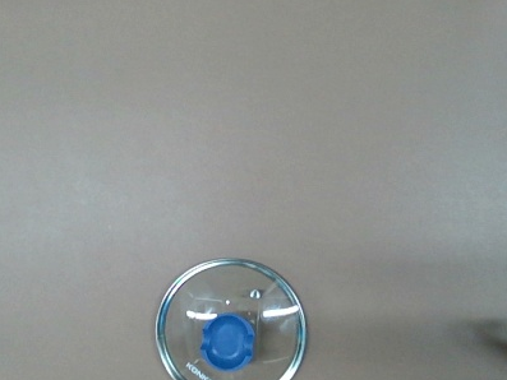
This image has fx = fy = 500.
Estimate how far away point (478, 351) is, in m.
0.553
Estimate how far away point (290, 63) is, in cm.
56.3
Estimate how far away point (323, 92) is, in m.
0.561
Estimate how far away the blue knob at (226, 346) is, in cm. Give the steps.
Actual size ≈ 6.0 cm
Opposite edges: (224, 370), (231, 313)
Size in the image = √((231 - 224)² + (370 - 313)²) = 57 px
Distance = focal length × actual size / size in the image = 500 × 6.0 / 57 = 52.6 cm
